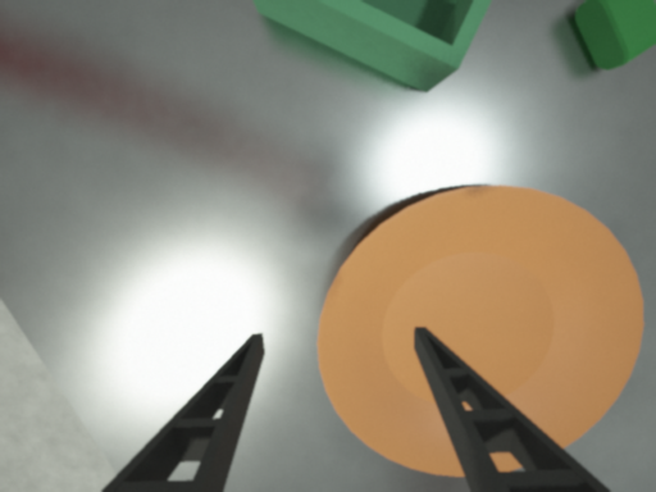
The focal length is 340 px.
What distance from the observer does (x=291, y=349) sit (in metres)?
0.247

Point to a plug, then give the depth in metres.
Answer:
(616,30), 0.175 metres

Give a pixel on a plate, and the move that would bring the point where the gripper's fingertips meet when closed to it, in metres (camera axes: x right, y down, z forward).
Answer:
(492, 306), offset (0.110, 0.006, 0.106)

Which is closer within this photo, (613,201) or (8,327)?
(613,201)

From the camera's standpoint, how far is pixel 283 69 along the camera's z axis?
20.2 centimetres

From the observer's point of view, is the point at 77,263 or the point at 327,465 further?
the point at 327,465

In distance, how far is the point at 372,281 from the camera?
0.221 m

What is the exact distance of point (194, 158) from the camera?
0.215 metres

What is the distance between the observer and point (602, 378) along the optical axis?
0.230 metres

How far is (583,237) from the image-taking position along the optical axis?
0.206m

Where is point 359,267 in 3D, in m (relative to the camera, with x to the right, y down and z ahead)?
(0.020, 0.013, 0.212)

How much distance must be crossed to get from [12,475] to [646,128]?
1701mm

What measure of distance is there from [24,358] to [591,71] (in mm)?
1365

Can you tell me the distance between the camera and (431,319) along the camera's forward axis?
0.236m

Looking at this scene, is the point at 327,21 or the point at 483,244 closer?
the point at 327,21

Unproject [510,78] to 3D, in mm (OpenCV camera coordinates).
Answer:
(110, -101, 202)

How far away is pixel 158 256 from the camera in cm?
23.2

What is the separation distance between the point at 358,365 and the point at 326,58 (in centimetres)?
20.1

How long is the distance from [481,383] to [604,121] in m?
0.206
